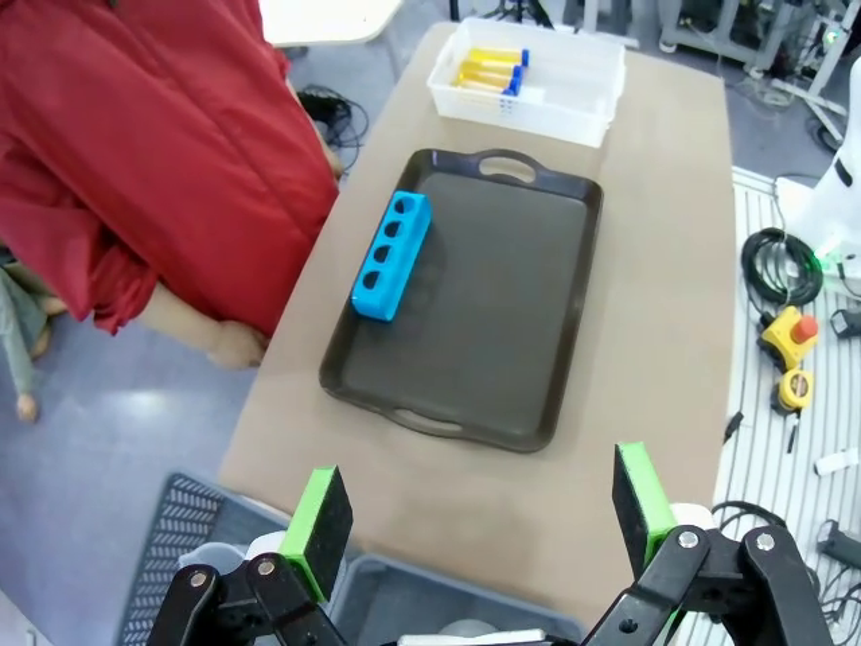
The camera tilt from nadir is 24°.
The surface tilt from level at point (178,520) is 88°.
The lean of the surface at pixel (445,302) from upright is 90°.
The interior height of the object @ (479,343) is 2.4 cm.
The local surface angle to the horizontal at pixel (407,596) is 1°.
